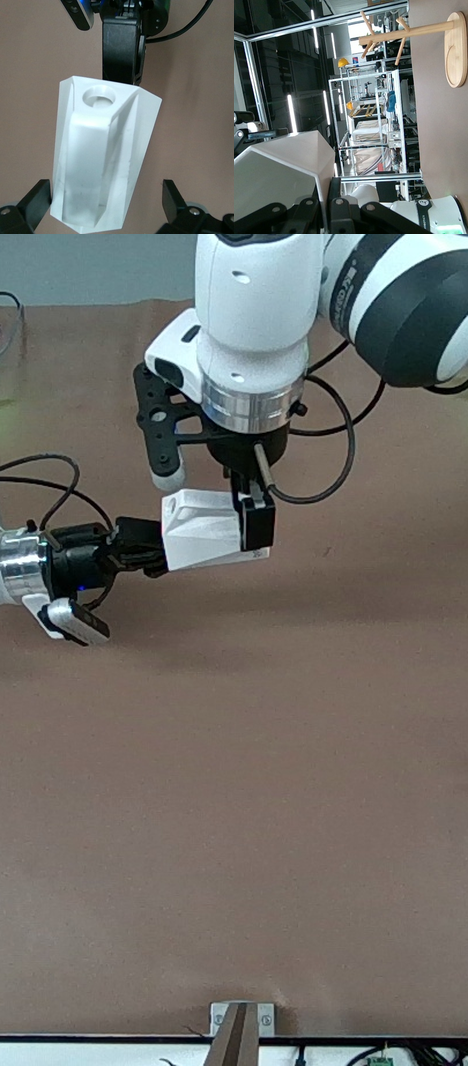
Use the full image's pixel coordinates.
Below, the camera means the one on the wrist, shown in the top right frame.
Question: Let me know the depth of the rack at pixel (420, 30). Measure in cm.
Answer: About 57.1 centimetres

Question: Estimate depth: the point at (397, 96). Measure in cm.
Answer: About 255.3 centimetres

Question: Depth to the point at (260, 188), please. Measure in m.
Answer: About 0.172 metres

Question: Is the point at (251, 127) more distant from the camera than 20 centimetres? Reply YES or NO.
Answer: YES

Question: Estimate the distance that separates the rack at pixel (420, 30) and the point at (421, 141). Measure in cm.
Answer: About 82.6 centimetres

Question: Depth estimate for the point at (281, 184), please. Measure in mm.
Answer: About 189 millimetres

